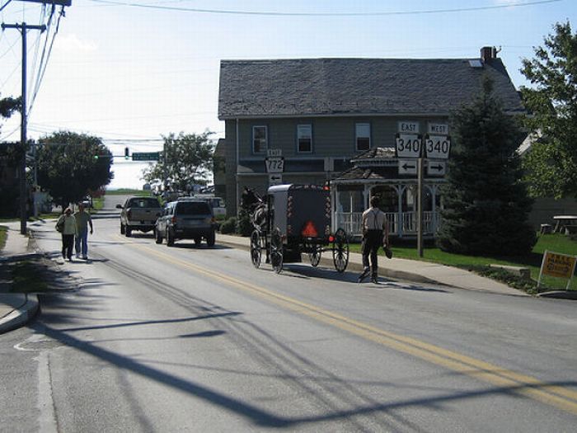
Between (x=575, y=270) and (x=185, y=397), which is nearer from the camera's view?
(x=185, y=397)

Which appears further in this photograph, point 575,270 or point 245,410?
point 575,270

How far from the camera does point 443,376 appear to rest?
7277mm

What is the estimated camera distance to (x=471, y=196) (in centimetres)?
2367

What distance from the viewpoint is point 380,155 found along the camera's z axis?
29.2m

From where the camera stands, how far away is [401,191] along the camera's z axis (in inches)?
1105

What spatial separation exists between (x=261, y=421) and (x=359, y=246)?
2119 centimetres

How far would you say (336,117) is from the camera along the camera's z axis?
3872 cm

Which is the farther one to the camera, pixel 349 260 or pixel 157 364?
pixel 349 260

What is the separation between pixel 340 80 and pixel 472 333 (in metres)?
32.7

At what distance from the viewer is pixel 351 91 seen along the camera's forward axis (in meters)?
40.1

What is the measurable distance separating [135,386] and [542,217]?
31561mm

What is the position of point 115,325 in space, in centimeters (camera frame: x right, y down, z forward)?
(-257, 162, 1081)

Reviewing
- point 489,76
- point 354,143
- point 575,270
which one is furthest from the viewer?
point 354,143

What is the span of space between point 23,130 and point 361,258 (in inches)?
913

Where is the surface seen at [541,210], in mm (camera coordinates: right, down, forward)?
(12303, -281, 35406)

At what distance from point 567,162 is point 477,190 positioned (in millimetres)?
3224

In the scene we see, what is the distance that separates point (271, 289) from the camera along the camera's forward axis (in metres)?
14.9

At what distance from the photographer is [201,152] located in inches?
2857

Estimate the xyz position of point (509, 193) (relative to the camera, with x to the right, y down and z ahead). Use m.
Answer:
(7.19, -0.75, 23.61)

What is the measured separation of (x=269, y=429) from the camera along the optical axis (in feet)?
18.6

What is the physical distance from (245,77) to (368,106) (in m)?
7.66

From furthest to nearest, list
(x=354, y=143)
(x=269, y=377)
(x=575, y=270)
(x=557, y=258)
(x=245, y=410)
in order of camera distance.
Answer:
(x=354, y=143), (x=575, y=270), (x=557, y=258), (x=269, y=377), (x=245, y=410)
